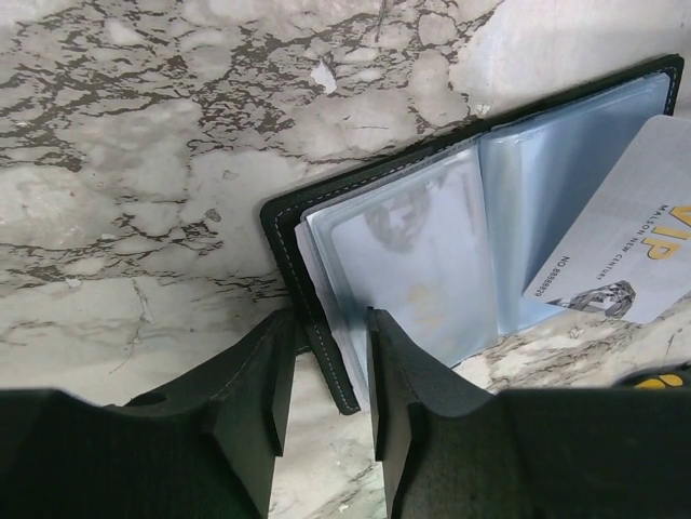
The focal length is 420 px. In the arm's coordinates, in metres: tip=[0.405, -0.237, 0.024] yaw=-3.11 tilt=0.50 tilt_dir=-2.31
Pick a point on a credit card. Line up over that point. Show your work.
Credit card: at (637, 233)
Going straight down, the gripper lands at: (329, 317)
Error right in the picture ≈ 0.102 m
Error up in the picture ≈ 0.028 m
Picture right, in the arm's axes = (cos(yaw), sin(yaw)) = (cos(-3.11), sin(-3.11)) = (-1.000, -0.032)
Picture up, in the arm's axes = (-sin(yaw), cos(yaw)) = (0.032, -1.000)
Move = error right × picture right + error up × picture up = 0.102 × (-1.000, -0.032) + 0.028 × (0.032, -1.000) = (-0.101, -0.031) m
New position = tip + move = (0.405, -0.237) + (-0.101, -0.031) = (0.304, -0.268) m
Distance to move = √((-0.101)² + (-0.031)²) = 0.106 m
Lined up to begin with (within 0.02 m)? 0.106 ≥ 0.02, so no
